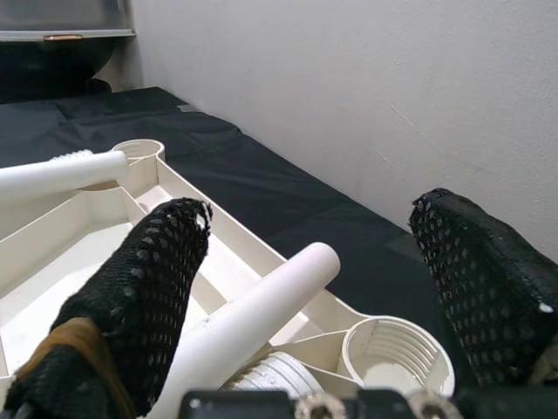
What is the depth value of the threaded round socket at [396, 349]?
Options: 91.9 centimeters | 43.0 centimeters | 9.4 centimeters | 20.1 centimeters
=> 20.1 centimeters
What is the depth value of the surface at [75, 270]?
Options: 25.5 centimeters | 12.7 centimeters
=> 25.5 centimeters
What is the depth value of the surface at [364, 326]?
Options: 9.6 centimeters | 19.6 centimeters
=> 19.6 centimeters
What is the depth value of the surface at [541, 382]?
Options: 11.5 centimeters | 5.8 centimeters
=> 5.8 centimeters
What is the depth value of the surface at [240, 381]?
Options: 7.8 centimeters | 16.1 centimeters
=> 16.1 centimeters
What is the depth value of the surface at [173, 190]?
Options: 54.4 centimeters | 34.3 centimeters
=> 34.3 centimeters
